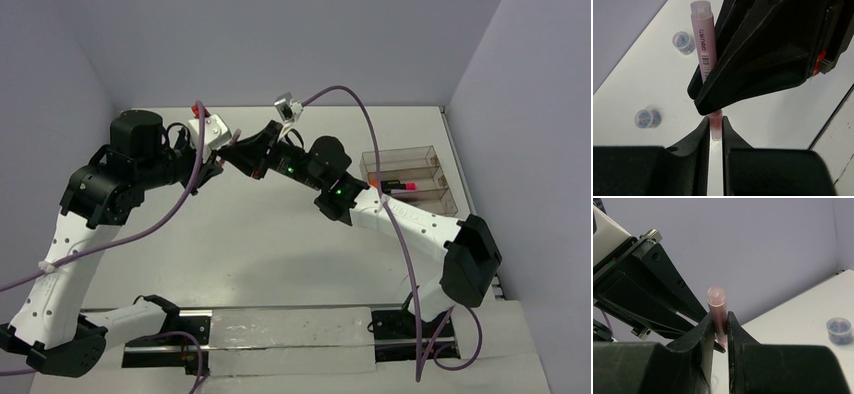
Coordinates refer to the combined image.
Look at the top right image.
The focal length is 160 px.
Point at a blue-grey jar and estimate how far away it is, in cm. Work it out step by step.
Position in the image: (683, 42)
Edges: (675, 34), (692, 51)
Span in pixels = √((692 − 675)² + (51 − 34)²) = 24 px
Real span ≈ 7.7 cm
Depth = focal length × real span ÷ span in pixels = 160 × 7.7 ÷ 24 = 51.3 cm
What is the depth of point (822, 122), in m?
0.449
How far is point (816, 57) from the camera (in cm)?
10.3
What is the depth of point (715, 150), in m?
0.070
